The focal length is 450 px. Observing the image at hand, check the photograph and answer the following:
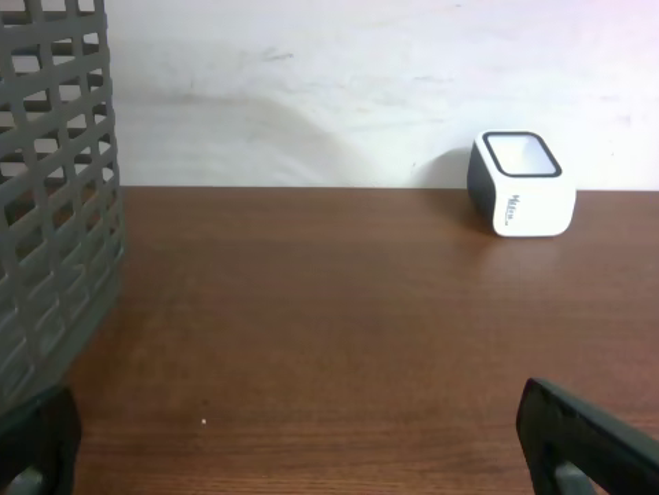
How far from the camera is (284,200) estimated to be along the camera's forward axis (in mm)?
581

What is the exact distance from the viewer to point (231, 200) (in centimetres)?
57.4

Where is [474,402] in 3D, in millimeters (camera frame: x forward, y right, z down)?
(313, 100, 107)

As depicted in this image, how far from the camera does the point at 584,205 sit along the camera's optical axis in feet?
1.995

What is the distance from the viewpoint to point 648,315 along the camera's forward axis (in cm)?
40.9

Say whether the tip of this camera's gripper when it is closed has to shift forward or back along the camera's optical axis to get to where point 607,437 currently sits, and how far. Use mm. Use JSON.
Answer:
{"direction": "back", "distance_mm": 23}

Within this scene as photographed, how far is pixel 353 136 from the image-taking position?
58.4 cm

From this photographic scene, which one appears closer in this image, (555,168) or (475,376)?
(475,376)

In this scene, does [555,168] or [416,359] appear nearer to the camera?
[416,359]

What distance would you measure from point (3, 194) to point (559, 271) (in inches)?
18.62

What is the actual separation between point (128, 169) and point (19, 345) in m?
0.389

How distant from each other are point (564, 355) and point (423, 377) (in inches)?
4.72

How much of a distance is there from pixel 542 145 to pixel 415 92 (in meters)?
0.163

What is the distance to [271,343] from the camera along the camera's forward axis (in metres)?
0.351

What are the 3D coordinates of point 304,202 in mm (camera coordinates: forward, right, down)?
(575, -33, -57)

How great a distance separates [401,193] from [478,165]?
0.360 feet

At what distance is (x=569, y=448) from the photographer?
8.1cm

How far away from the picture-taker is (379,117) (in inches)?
22.55

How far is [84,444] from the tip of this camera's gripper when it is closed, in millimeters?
238

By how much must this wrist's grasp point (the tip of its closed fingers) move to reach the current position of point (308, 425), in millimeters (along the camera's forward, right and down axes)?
(193, -7, 81)

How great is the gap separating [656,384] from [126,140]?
1.990ft

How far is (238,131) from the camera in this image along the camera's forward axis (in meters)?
0.572

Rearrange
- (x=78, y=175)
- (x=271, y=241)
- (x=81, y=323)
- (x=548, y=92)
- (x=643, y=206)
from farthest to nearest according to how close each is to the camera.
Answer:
(x=643, y=206), (x=548, y=92), (x=271, y=241), (x=81, y=323), (x=78, y=175)

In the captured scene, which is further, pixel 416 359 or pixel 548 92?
pixel 548 92

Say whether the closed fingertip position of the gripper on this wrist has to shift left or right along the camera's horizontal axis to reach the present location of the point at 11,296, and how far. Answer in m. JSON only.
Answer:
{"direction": "left", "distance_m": 0.172}

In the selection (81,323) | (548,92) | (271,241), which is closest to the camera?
(81,323)

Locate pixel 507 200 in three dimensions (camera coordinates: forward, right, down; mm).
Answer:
(492, 191, -51)
